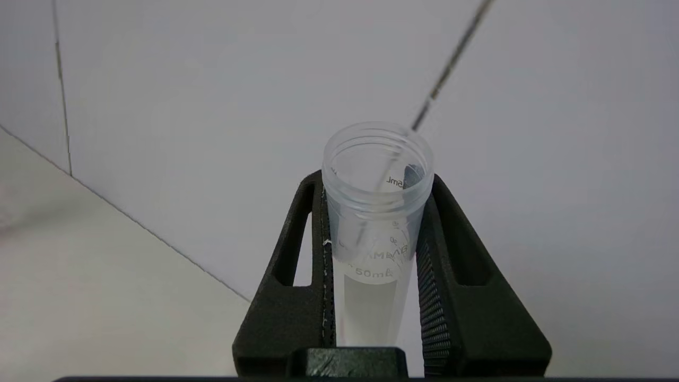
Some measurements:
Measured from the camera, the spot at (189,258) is 47.6 cm away.
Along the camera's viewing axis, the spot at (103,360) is 34.8 cm out.
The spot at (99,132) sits 43.4 cm from the camera.
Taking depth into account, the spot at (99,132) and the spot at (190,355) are 29.8 cm apart.
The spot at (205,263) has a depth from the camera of 46.6 cm.
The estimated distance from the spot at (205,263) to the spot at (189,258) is 2.9 cm.
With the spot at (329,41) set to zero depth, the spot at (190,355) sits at 11.2 cm.
